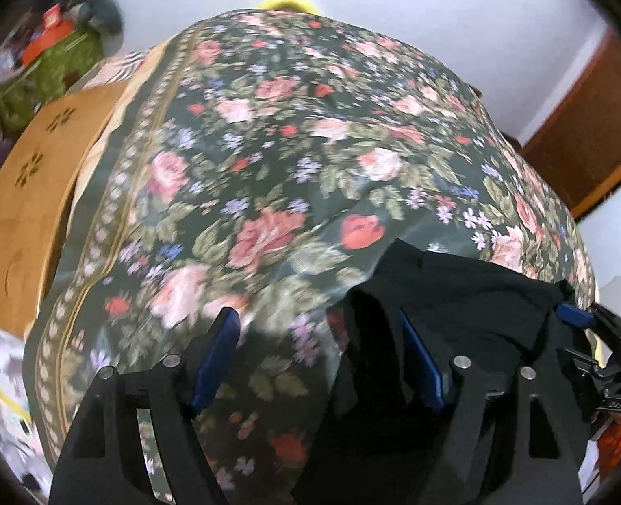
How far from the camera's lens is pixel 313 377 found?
4.65 inches

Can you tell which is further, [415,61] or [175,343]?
[415,61]

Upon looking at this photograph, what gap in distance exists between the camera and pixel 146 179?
0.705 ft

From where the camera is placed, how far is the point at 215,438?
0.335ft

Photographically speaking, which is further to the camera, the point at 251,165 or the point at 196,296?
the point at 251,165

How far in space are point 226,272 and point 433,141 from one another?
0.214 metres

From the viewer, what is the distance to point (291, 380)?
11.7 cm

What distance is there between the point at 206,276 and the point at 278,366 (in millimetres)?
79

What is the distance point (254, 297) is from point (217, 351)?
5.4cm

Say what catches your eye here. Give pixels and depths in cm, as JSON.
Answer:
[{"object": "black cloth", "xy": [457, 309], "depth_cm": 12.2}]

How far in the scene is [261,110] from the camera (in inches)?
11.72

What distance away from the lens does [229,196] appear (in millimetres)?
229

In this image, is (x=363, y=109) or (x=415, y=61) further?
(x=415, y=61)

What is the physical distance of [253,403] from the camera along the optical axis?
4.33 inches

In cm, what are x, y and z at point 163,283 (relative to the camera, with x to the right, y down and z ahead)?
(-10.6, 2.3, 15.7)

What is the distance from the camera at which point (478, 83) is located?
111.0cm

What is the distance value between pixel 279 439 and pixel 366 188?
0.170 m

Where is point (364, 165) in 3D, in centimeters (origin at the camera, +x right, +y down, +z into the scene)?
(4.2, -6.8, 18.3)
